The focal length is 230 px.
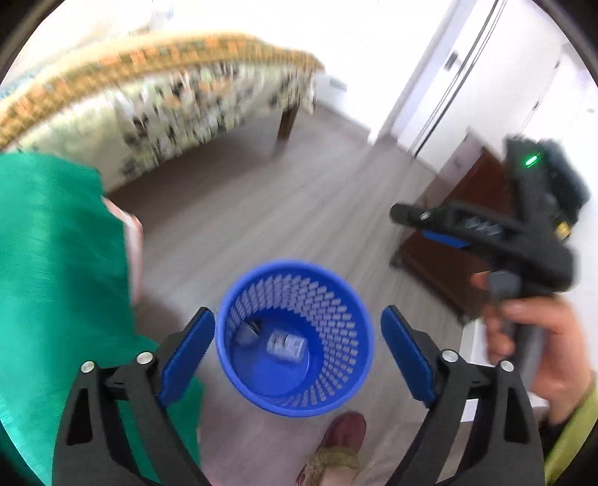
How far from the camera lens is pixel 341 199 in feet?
3.148

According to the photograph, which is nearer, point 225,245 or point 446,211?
point 446,211

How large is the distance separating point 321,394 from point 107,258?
37.3 cm

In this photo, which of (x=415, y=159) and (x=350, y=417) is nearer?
(x=350, y=417)

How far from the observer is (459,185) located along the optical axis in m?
0.513

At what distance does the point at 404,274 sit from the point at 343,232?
29.2 cm

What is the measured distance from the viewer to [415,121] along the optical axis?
1.448 metres

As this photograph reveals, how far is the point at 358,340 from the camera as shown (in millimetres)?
374

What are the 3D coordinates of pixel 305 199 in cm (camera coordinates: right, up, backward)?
(2.8, 19.9, -89.3)

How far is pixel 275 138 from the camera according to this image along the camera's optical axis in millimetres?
1113

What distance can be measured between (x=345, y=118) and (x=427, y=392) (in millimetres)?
1793

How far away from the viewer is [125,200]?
0.629m

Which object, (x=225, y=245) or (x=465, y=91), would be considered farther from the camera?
(x=465, y=91)

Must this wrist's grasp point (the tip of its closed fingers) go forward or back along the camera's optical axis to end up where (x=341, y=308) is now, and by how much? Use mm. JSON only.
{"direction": "forward", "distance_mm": 290}

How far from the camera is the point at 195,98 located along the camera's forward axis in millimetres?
476

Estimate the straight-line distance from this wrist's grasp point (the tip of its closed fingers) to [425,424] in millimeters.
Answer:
95

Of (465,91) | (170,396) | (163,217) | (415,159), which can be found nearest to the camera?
(170,396)

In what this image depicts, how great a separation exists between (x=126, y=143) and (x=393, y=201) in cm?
114.7

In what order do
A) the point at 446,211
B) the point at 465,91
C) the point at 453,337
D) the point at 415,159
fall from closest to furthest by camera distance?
the point at 446,211
the point at 453,337
the point at 465,91
the point at 415,159

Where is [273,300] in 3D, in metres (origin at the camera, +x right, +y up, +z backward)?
(-0.055, -0.109, -0.478)

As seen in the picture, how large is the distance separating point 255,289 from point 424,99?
184.4 centimetres

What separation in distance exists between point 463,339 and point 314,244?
74.2 cm

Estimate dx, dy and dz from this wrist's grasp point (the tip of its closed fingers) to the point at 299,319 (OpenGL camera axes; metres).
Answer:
(0.003, -0.129, -0.390)

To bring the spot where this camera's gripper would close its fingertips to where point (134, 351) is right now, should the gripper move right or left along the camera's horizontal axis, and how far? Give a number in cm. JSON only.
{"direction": "left", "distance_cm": 13.6}

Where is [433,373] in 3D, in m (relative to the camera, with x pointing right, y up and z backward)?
(0.050, -0.046, -0.065)

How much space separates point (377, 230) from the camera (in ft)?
3.001

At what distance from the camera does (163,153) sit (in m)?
0.516
